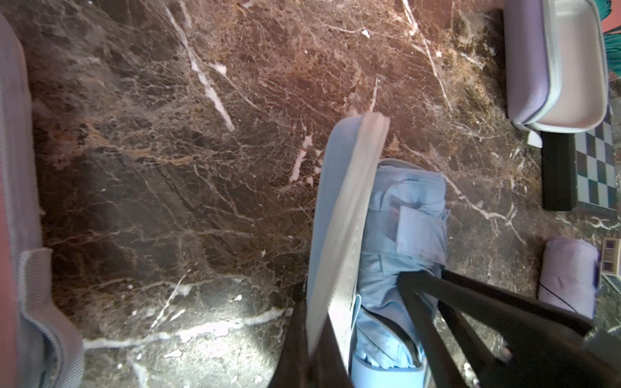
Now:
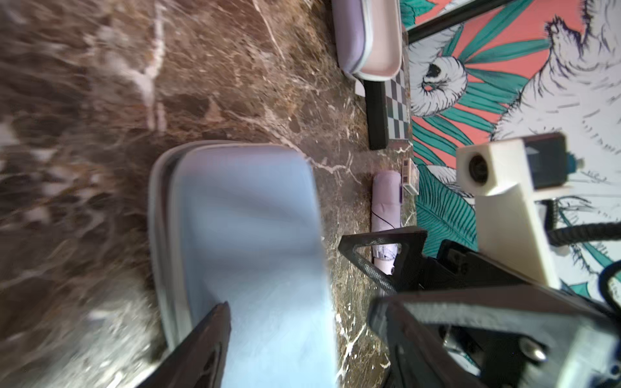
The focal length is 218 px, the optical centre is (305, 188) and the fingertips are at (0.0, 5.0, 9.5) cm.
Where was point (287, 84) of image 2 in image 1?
[451, 130]
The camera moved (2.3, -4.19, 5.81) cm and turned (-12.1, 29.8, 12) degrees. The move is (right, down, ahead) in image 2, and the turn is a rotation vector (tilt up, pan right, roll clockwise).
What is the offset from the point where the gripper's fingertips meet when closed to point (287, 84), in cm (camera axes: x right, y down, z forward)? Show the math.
In image 1: (451, 130)
Lens distortion: small
With the camera's turn undone = (451, 130) rotated by (12.1, -29.8, -12) degrees = (309, 75)
Shift in x = 309 − 287 = 22 px
Pixels from centre = 309 − 305 = 4 px
Depth = (focal length × move right − pixels from centre × move ahead) / shift = (218 × 2.3 − 4 × 5.81) / 22 = (501.4 − 23.24) / 22 = 478.16 / 22 = 21.7 cm
Right of the camera ≈ -1.8 cm
Down from the camera ≈ -9.6 cm
From the fingertips = (right, down, depth) − fingertips = (-1.8, -9.6, 21.7) − (0.0, 5.0, 9.5) = (-1.8, -14.6, 12.2) cm
If I closed now, would that point be between the fingertips? no
